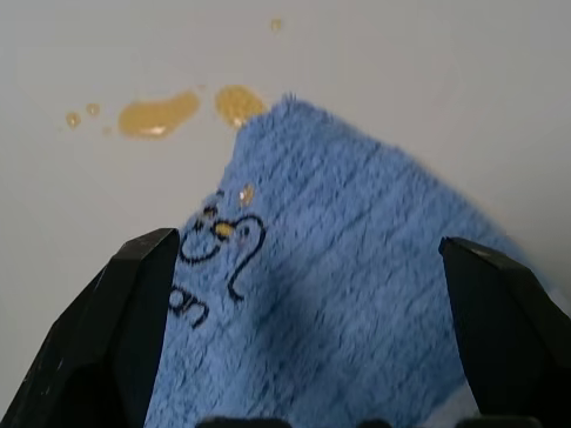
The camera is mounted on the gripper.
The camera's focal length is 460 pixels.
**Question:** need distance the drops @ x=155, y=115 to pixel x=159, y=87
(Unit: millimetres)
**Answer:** 14 mm

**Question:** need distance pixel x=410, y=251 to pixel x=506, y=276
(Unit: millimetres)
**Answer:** 66 mm

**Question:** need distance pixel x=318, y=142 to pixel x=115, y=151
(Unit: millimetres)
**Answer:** 94 mm

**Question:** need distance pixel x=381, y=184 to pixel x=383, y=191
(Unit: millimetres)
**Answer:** 3 mm

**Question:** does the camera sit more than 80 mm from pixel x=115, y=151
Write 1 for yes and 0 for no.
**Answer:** 1

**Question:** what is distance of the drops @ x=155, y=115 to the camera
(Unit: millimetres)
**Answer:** 207 mm

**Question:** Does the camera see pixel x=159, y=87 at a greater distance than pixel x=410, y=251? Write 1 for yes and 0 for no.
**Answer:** 1

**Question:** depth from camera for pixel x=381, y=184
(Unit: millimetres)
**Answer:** 171 mm

